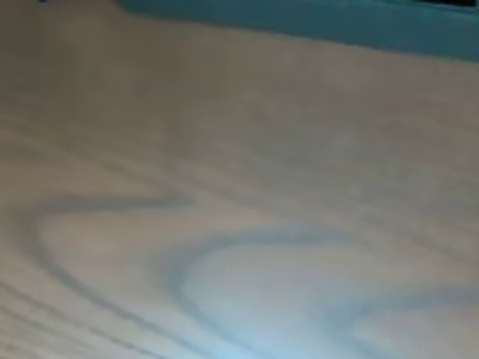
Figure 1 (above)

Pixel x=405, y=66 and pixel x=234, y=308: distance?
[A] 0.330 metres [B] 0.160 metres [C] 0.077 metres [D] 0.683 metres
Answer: [B] 0.160 metres
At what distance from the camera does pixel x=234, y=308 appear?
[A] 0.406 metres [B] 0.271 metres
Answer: [A] 0.406 metres
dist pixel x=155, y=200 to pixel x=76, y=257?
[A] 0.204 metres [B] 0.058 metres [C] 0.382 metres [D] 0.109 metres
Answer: [B] 0.058 metres
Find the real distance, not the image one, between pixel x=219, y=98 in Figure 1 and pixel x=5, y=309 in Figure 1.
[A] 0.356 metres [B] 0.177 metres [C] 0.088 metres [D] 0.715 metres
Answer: [B] 0.177 metres
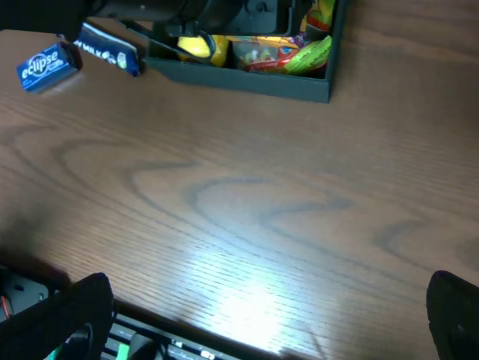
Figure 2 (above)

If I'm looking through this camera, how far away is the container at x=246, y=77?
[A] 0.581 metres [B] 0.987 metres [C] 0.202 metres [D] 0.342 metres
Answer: [D] 0.342 metres
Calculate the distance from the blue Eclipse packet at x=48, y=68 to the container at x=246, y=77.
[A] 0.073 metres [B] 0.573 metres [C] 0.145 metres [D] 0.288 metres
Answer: [D] 0.288 metres
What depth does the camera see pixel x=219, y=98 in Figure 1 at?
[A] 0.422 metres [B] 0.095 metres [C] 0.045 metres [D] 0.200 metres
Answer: [A] 0.422 metres
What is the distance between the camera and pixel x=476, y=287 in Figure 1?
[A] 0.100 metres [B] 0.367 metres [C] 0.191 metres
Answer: [B] 0.367 metres
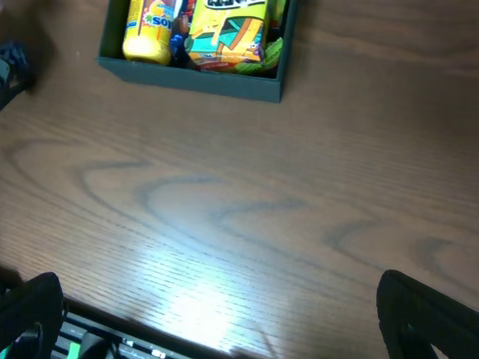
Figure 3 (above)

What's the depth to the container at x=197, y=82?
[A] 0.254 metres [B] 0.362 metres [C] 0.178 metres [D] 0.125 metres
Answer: [B] 0.362 metres
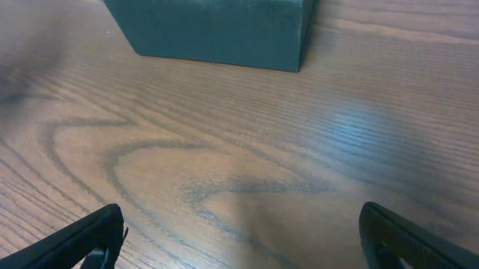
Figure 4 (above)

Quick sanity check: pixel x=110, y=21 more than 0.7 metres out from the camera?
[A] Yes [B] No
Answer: [B] No
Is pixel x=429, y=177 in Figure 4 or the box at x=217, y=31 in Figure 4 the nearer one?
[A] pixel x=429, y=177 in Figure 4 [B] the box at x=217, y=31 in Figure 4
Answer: [A] pixel x=429, y=177 in Figure 4
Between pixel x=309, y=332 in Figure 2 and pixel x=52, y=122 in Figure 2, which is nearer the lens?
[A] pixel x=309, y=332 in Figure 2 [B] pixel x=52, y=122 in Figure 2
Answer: [A] pixel x=309, y=332 in Figure 2
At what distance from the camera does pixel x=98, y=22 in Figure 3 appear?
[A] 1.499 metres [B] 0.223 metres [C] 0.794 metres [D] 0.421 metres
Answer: [D] 0.421 metres
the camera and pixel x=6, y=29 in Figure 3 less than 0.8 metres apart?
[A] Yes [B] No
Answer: [A] Yes
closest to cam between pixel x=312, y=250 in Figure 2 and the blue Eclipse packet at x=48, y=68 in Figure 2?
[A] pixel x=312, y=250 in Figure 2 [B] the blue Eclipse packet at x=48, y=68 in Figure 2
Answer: [A] pixel x=312, y=250 in Figure 2
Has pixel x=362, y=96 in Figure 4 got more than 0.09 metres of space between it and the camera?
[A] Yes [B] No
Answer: [A] Yes
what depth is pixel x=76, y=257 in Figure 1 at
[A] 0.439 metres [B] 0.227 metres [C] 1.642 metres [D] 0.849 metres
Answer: [A] 0.439 metres
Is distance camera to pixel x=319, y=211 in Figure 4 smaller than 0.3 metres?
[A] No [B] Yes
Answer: [B] Yes
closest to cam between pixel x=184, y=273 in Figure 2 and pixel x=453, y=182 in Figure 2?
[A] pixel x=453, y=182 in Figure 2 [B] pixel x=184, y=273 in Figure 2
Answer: [A] pixel x=453, y=182 in Figure 2
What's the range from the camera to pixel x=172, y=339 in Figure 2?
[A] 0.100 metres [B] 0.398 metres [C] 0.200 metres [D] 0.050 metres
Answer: [B] 0.398 metres
